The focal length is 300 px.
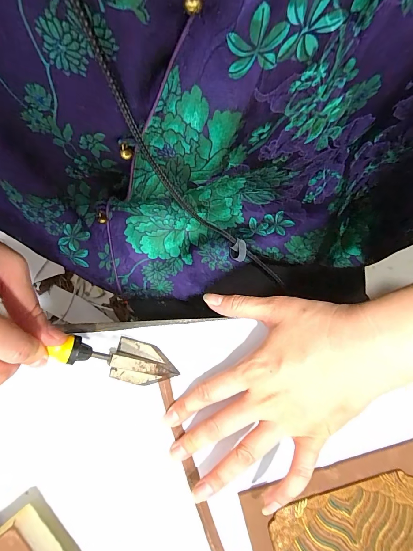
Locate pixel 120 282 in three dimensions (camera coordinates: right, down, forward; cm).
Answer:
(-8.8, 0.7, 30.1)

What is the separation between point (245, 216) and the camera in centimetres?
33.2

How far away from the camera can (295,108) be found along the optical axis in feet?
0.64

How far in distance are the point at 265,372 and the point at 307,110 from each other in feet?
0.58

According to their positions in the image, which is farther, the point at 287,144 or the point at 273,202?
the point at 273,202

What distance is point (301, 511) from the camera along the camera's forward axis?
0.23 metres

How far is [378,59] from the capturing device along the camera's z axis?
181mm

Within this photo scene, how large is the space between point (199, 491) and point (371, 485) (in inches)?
5.44

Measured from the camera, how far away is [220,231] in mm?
342

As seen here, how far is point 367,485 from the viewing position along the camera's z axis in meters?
0.23

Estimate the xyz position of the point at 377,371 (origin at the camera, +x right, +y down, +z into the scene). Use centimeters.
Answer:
(10.6, 6.0, 18.4)

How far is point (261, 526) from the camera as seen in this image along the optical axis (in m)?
0.23

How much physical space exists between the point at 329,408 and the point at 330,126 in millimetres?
194

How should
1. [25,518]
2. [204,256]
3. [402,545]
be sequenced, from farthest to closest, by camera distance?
[204,256] → [402,545] → [25,518]

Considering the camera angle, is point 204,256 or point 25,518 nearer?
point 25,518

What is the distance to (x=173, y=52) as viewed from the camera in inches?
6.73

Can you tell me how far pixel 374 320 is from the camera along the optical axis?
0.19 metres

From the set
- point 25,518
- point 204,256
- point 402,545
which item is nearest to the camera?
point 25,518

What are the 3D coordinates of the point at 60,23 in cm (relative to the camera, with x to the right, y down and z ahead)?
(-7.3, -12.5, 15.2)

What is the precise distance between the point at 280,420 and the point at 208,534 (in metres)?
0.12

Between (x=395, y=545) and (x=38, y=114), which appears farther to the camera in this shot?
(x=395, y=545)

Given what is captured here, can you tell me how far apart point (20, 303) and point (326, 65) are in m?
0.23

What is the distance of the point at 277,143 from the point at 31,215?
20.4 cm
